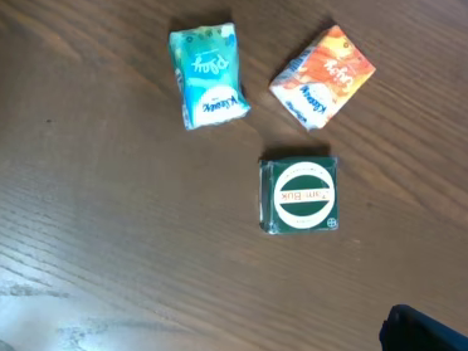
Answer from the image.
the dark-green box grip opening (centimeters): 6.5
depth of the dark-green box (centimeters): 34.1
